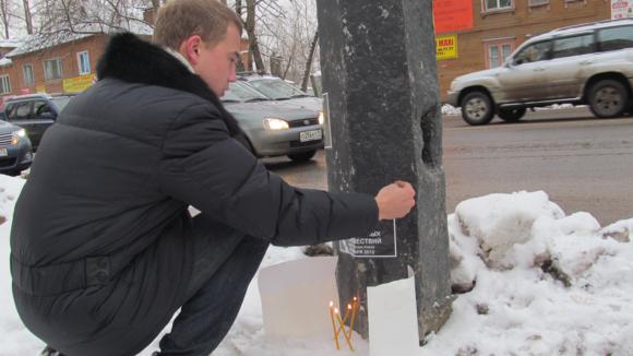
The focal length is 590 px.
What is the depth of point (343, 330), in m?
2.50
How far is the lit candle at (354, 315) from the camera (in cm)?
250.6
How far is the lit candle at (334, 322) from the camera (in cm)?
251.2
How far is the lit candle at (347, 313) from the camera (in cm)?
252.9
